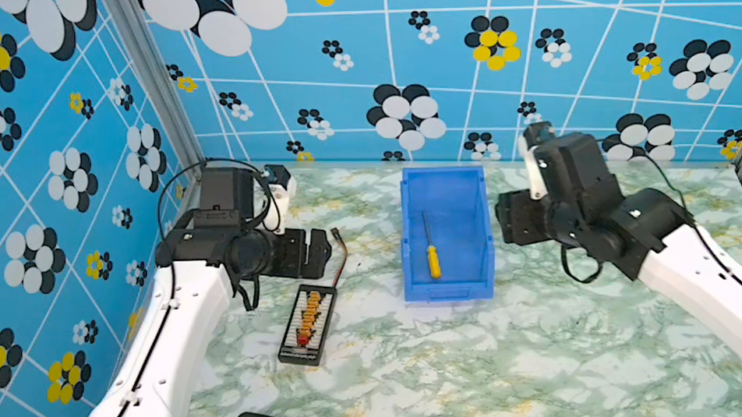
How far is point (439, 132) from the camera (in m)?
1.213
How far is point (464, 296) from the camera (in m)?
0.977
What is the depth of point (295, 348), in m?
0.948
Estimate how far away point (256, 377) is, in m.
0.930
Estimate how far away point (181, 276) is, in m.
0.544
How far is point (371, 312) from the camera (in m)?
1.007
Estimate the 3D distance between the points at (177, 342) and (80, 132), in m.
0.561
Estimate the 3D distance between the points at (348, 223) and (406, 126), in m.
0.241
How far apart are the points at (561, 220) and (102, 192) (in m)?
0.754
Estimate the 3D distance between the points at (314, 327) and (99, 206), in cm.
40.1
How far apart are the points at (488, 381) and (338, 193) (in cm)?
49.2
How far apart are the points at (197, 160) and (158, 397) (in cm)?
88.1
